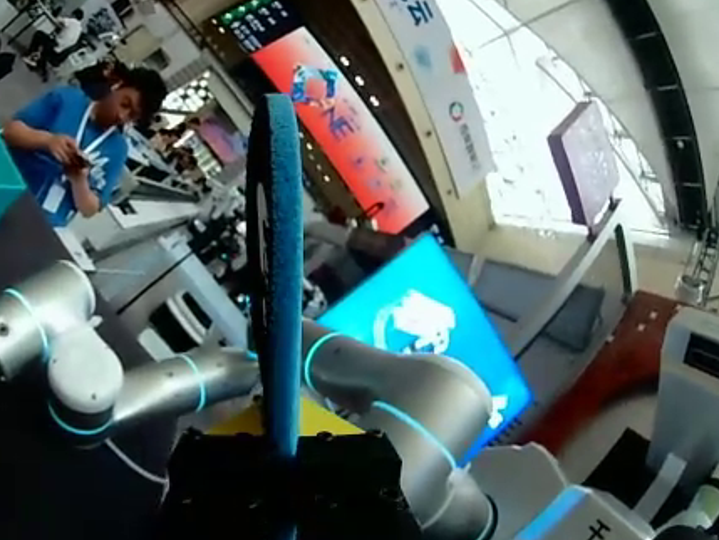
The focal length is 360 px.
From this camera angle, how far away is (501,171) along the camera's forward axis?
291.29 inches

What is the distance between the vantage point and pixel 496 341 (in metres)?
1.617

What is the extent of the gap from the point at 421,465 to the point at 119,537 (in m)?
0.475

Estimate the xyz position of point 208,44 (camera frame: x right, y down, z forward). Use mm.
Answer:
(-3068, -5008, 6131)

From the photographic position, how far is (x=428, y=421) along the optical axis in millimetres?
323

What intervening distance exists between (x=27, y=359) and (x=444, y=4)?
321.93 inches

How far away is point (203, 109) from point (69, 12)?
3623 mm

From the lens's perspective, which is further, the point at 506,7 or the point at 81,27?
the point at 506,7

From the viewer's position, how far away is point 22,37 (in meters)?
2.333

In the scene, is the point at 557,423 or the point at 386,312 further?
the point at 557,423

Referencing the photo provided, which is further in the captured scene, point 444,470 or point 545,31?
point 545,31

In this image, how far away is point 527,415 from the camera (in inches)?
85.38

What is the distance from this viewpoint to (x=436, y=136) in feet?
23.688

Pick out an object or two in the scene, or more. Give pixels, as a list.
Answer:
- insole [279, 304]

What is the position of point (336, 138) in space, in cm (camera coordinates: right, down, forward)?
(-43.6, -284.9, 734.1)

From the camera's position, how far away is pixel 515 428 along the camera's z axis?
2.138 m

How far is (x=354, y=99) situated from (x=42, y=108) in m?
7.162

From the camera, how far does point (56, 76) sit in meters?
3.125
